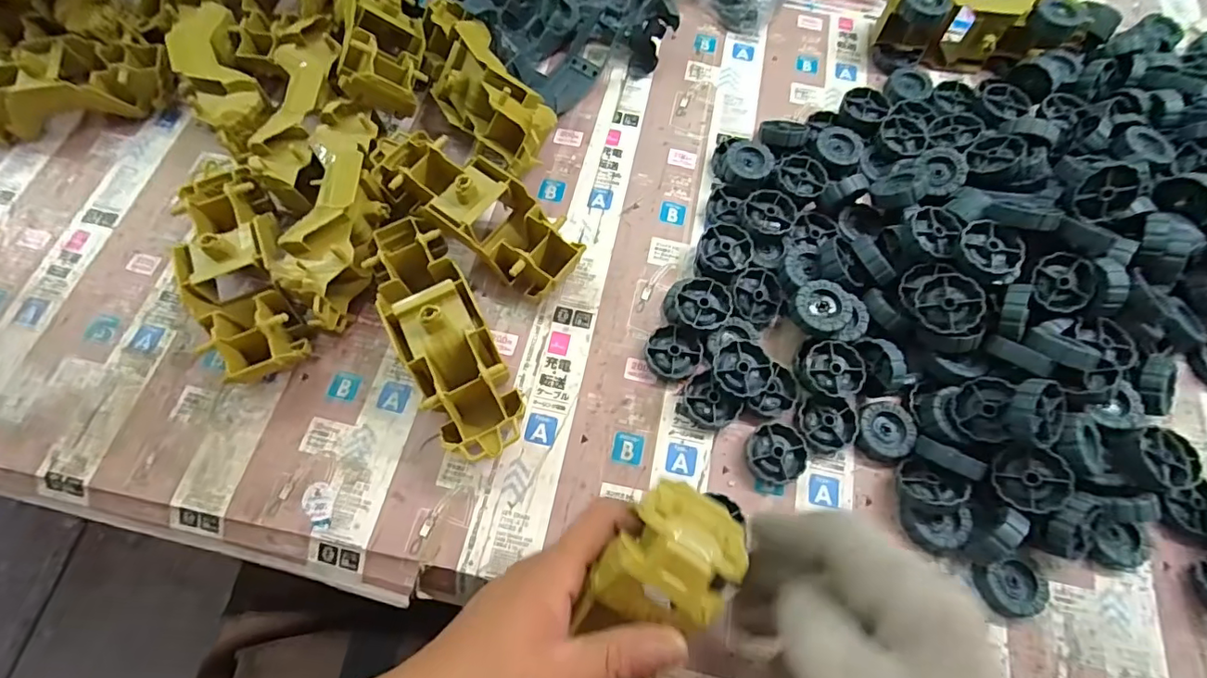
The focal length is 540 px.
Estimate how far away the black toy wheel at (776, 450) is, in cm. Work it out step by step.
Edges: (776, 422), (776, 486)
Real size ≈ 4.3 cm
Size in the image = 486 − 422 = 64 px
Distance from the camera = focal length × real size / size in the image = 540 × 4.3 / 64 = 36.3 cm
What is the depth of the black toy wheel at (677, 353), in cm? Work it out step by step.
Edges: (644, 352), (703, 352)
Real size ≈ 4.2 cm
Size in the image = 703 − 644 = 59 px
Distance from the camera = focal length × real size / size in the image = 540 × 4.2 / 59 = 38.4 cm
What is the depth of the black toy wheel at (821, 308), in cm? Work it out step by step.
Edges: (791, 308), (853, 308)
Real size ≈ 4.3 cm
Size in the image = 853 − 791 = 62 px
Distance from the camera = focal length × real size / size in the image = 540 × 4.3 / 62 = 37.5 cm
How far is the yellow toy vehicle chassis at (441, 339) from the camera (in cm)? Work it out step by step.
Edges: (386, 224), (497, 456)
Real size ≈ 17.1 cm
Size in the image = √((497 − 386)² + (456 − 224)²) = 257 px
Distance from the camera = focal length × real size / size in the image = 540 × 17.1 / 257 = 35.9 cm
